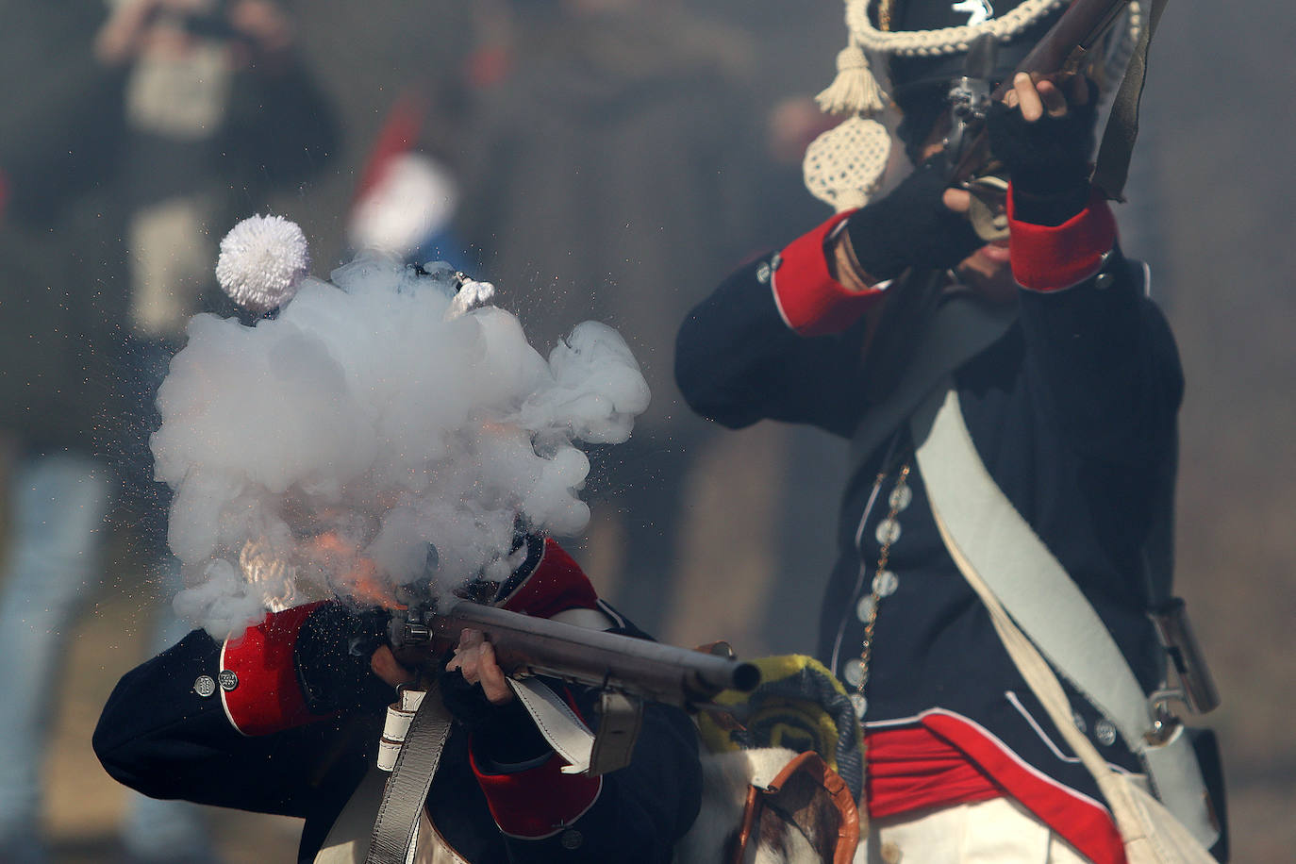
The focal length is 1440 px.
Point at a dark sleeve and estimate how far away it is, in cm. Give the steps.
Location: (210, 745)
Endpoints: (107, 706), (350, 789)
Size in the image = √((350 − 107)² + (789 − 706)²) = 257 px
Actual size ≈ 25.6 cm
Distance from the camera = focal length × actual size ÷ size in the image = 1440 × 25.6 ÷ 257 = 143.4 cm
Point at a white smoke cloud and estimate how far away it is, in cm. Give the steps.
Location: (373, 441)
Endpoints: (175, 489), (641, 375)
Size in the image = √((641 − 175)² + (489 − 375)²) = 480 px
Actual size ≈ 44.0 cm
Distance from the camera = focal length × actual size ÷ size in the image = 1440 × 44.0 ÷ 480 = 132.0 cm
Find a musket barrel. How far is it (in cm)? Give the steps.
Location: (598, 656)
Endpoints: (432, 621), (753, 688)
Size in the image = √((753 − 432)² + (688 − 621)²) = 328 px
Actual size ≈ 27.5 cm
Distance from the camera = focal length × actual size ÷ size in the image = 1440 × 27.5 ÷ 328 = 120.7 cm
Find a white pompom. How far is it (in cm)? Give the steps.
Location: (263, 262)
Endpoints: (235, 301), (291, 222)
Size in the image = √((291 − 235)² + (301 − 222)²) = 97 px
Actual size ≈ 9.8 cm
Distance from the camera = focal length × actual size ÷ size in the image = 1440 × 9.8 ÷ 97 = 145.5 cm
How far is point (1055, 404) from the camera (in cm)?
180.0
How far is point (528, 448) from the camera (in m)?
1.376
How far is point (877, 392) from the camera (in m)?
2.013
